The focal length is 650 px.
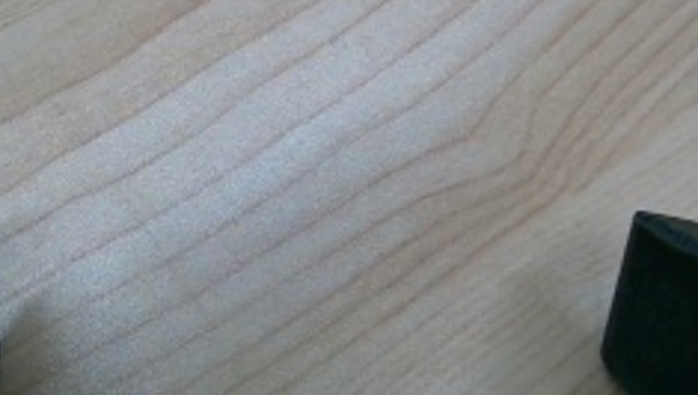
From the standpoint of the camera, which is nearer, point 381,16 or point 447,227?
point 447,227

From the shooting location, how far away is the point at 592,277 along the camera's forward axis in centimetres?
11.2

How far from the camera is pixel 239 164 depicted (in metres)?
0.112

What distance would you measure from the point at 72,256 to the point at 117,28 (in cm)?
4.8

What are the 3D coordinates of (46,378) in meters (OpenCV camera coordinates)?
(-0.046, 0.027, 0.090)

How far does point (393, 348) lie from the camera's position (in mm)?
100

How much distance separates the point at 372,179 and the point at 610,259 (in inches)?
1.63

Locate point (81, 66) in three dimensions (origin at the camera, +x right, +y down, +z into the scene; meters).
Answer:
(-0.050, -0.024, 0.117)

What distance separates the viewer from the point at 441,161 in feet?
0.387

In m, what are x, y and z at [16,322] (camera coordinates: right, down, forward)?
(-0.052, 0.019, 0.093)

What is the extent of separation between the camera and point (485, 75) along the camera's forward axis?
0.129m

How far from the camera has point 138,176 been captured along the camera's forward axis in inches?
4.25

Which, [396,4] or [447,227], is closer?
[447,227]

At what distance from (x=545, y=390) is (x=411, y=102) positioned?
0.055 metres

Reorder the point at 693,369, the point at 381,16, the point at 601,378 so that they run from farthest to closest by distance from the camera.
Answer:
the point at 381,16
the point at 601,378
the point at 693,369

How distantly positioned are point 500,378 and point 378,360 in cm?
1.9

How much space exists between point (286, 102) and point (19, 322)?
0.196ft

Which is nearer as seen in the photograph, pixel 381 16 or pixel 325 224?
pixel 325 224

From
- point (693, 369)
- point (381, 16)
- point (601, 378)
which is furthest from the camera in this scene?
point (381, 16)

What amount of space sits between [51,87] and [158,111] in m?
0.020

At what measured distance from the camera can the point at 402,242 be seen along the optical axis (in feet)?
0.359

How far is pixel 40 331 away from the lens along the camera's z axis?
9.3 cm

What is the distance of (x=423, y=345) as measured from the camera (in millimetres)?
102
